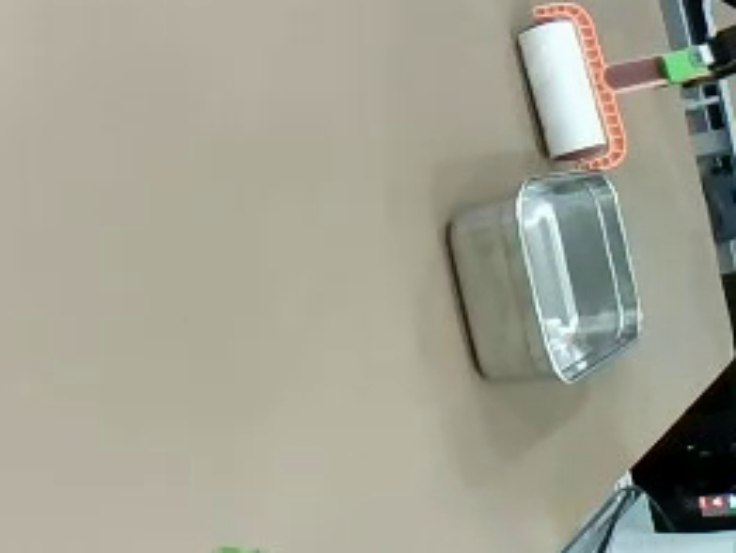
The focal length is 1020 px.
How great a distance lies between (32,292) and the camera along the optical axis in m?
0.358

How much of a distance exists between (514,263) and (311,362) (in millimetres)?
157

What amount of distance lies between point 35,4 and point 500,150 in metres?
0.402

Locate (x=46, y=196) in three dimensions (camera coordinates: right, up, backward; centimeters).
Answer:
(-12.0, 2.9, -37.0)

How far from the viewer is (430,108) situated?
0.632 m

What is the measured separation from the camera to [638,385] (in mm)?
864

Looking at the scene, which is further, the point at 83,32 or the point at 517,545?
the point at 517,545

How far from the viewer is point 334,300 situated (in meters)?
0.513

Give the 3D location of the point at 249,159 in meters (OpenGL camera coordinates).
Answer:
(-0.056, 0.054, -0.476)

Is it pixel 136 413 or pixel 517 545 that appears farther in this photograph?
pixel 517 545

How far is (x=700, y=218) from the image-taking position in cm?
113.4

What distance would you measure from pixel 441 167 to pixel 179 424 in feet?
0.934

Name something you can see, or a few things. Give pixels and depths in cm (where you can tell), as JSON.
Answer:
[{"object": "table", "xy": [18, 159], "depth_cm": 36.2}, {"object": "roller", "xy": [571, 94], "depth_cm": 75.0}, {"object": "rectangular steel pan", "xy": [551, 280]}]

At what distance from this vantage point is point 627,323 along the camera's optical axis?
72.4 centimetres

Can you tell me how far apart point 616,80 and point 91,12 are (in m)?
0.496

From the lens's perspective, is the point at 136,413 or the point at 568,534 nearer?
the point at 136,413

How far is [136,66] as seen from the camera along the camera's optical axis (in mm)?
420

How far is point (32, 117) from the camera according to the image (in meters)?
0.369
